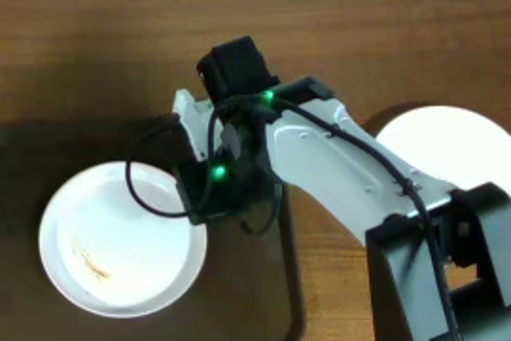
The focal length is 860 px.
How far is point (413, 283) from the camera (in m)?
0.533
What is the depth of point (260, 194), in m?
0.894
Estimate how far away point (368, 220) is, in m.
0.587
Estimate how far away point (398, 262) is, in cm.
53.0
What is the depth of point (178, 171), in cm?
87.5
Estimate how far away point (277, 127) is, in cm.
68.6
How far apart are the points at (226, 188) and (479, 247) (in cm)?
31.3
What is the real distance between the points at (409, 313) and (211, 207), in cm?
35.6
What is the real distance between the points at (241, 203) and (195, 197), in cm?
5.0
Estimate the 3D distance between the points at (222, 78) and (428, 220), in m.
0.302
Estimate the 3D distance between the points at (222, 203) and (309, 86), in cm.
19.0
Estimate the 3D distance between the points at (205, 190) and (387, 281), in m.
0.350
